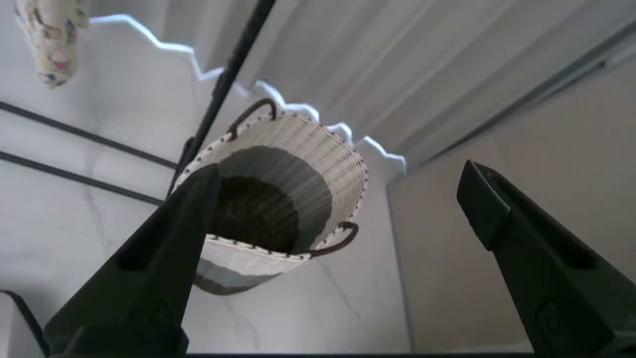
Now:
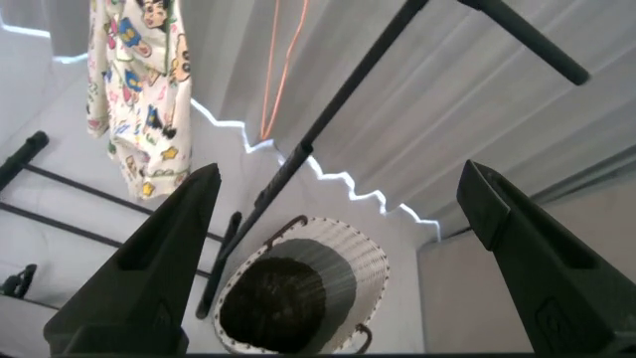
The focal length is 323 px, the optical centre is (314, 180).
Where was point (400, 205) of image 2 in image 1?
[366, 137]
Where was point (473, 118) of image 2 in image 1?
[440, 25]
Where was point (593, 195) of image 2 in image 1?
[554, 100]
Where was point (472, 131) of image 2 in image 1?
[439, 42]
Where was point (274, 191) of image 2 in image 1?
[236, 60]
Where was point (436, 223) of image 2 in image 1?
[402, 159]
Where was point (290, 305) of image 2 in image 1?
[260, 235]
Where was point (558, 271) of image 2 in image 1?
on the gripper
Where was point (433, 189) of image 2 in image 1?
[399, 117]
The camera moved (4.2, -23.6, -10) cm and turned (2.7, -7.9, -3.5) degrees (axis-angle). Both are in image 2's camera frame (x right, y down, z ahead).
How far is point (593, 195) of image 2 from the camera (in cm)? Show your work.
In image 1: (554, 100)
Lens distortion: too large to triangulate
Depth by eye ≈ 114.2 cm
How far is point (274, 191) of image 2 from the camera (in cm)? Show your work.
In image 1: (236, 60)
Lens distortion: small
Without the rotation = (236, 60) rotated by (-2.7, 7.9, 3.5) degrees = (289, 76)
Disparity in y = 76 − 191 = -115 px
Pixels from centre = 76 − 180 = -104 px
Depth = (focal length × move down − pixels from centre × move ahead) / disparity = (323 × (-23.6) − (-104) × (-10)) / (-115) = (-7622.8 − 1040) / (-115) = -8662.8 / (-115) = 75.3 cm
